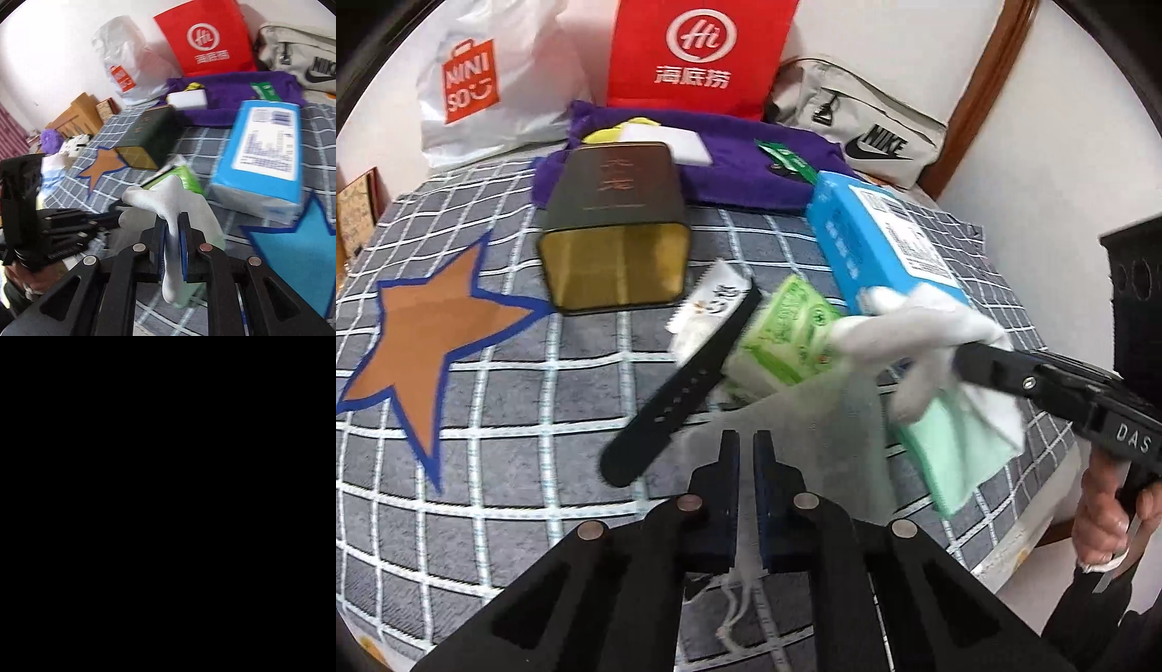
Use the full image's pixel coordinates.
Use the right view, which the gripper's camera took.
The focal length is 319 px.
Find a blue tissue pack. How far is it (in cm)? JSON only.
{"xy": [883, 242], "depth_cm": 19.8}
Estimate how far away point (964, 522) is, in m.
0.15
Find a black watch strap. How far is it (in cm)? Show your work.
Position in the image: (682, 387)
Opposite edges: (671, 375), (704, 402)
Size in the image = √((704 − 671)² + (402 − 375)²) = 43 px
True size ≈ 2.1 cm
Distance from the camera = focal length × true size ÷ size in the image = 319 × 2.1 ÷ 43 = 15.6 cm
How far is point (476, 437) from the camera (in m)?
0.11
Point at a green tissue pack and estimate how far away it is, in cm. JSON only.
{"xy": [785, 335], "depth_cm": 15.6}
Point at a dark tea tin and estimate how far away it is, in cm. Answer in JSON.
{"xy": [617, 222], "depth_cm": 13.0}
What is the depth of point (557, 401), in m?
0.14
